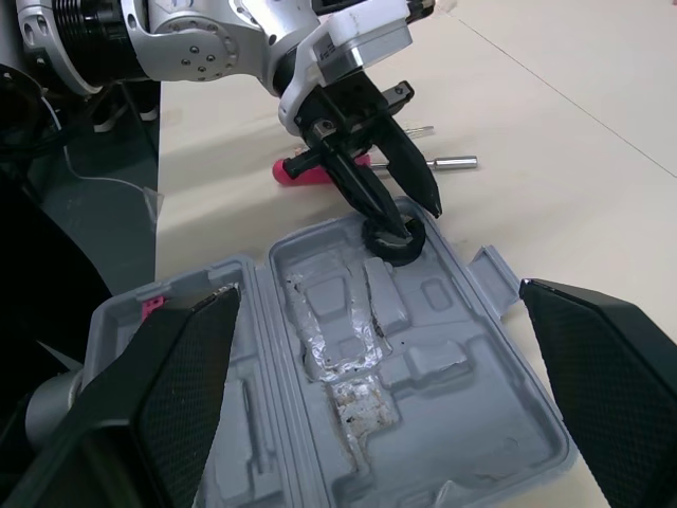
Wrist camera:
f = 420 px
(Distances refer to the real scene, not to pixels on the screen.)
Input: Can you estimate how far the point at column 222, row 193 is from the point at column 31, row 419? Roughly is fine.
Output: 23 centimeters
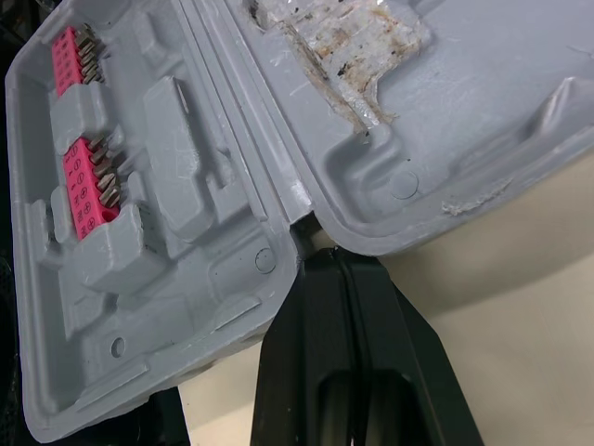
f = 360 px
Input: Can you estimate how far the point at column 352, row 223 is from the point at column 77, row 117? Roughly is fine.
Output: 14 centimeters
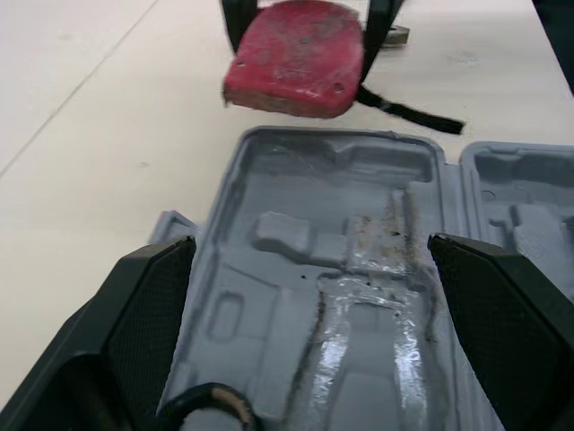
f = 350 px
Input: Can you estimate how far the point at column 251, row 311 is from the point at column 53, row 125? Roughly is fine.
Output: 26 centimeters
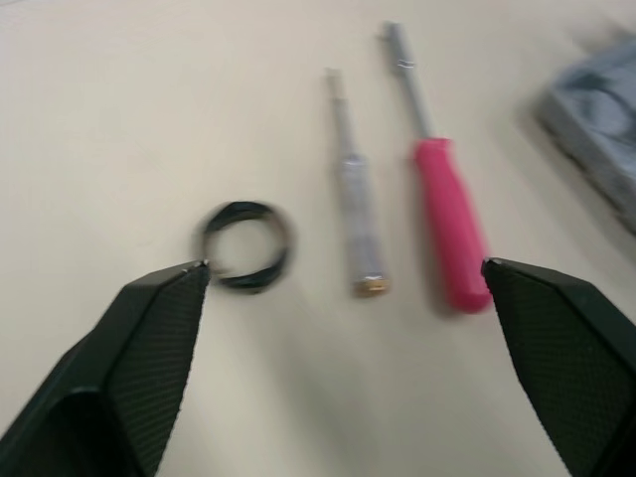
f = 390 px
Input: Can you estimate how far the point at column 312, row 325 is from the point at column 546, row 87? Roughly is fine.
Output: 17 centimeters
